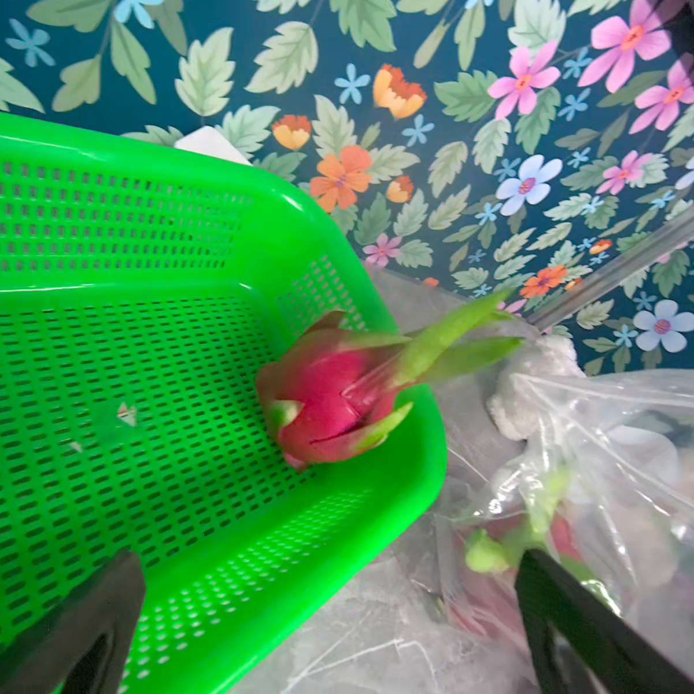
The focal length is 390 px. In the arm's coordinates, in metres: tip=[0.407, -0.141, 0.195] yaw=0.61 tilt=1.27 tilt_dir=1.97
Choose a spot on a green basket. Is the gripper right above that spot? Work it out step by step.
Green basket: pixel (41, 273)
Spot straight below the gripper: (189, 633)
Offset right in the picture ~ -0.134 m
Offset up in the picture ~ 0.184 m
Picture right, in the arm's axes = (cos(yaw), sin(yaw)) = (cos(0.61), sin(0.61)) = (0.820, 0.573)
Picture up, in the arm's axes = (-sin(yaw), cos(yaw)) = (-0.573, 0.820)
Move = offset right * picture right + offset up * picture up = -0.134 * (0.820, 0.573) + 0.184 * (-0.573, 0.820) = (-0.215, 0.074) m
Goal = tip + move = (0.407, -0.141) + (-0.215, 0.074) = (0.192, -0.067) m
Distance to move = sqrt((-0.215)**2 + 0.074**2) = 0.227 m
Lined up (within 0.02 m)? 0.227 >= 0.02, so no
